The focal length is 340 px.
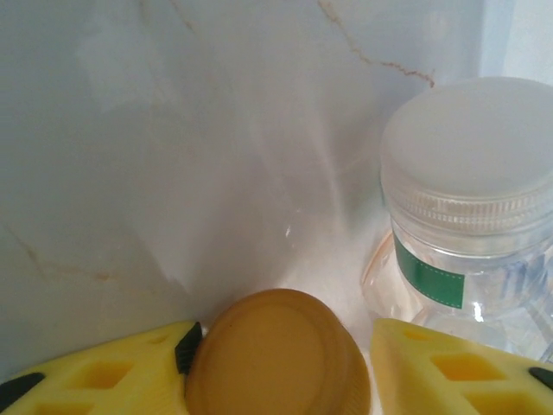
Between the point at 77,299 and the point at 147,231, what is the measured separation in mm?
18

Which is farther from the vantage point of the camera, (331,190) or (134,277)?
(331,190)

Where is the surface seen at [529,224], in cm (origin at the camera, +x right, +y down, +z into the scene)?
(5.0, 0.3, 6.6)

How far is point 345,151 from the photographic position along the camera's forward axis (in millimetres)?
92

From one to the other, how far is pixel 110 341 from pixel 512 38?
157 mm

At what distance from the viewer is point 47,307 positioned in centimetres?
6.2

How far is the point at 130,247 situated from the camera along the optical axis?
66 mm

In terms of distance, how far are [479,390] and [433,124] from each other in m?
0.053

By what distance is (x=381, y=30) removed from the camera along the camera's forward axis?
80 millimetres

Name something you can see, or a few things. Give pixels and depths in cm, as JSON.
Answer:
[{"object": "smooth matt orange cap", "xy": [276, 360], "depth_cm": 7.0}, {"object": "white cap", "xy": [471, 137], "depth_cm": 6.9}]

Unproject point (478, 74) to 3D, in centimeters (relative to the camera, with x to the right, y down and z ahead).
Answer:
(7.0, -4.6, 11.7)

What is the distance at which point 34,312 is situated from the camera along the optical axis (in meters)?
0.060

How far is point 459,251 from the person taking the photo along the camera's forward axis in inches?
2.90

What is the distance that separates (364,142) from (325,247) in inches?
1.36

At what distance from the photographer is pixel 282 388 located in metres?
0.066

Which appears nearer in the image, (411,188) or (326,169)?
(411,188)

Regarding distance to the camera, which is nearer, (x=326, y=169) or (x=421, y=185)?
(x=421, y=185)

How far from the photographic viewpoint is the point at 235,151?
0.233 feet
